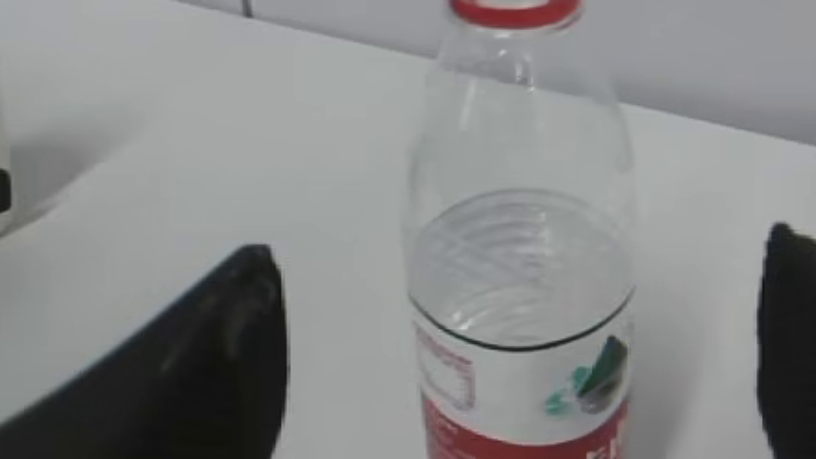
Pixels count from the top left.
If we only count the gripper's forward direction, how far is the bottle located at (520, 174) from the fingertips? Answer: About 0.090 m.
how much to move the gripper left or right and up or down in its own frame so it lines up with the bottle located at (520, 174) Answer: Right 0.001 m; down 0.032 m.
